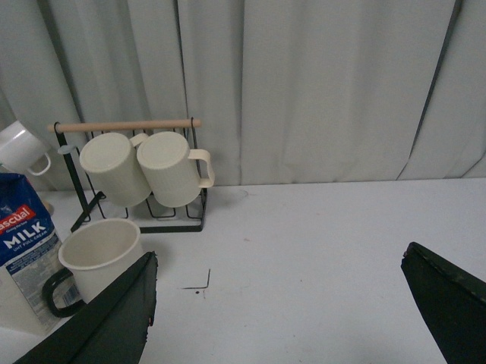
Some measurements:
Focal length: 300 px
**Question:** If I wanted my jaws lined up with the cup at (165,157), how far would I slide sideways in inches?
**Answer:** Left by 4.7 in.

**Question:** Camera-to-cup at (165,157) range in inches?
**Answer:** 17.1 in.

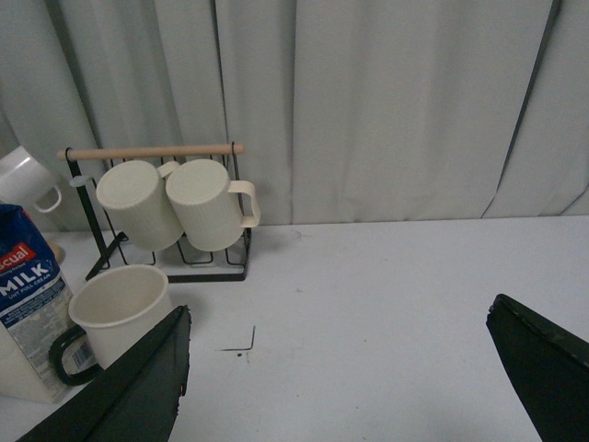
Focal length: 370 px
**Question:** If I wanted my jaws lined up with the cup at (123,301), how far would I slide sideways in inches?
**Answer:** Left by 8.1 in.

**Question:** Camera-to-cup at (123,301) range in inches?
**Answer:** 16.5 in.

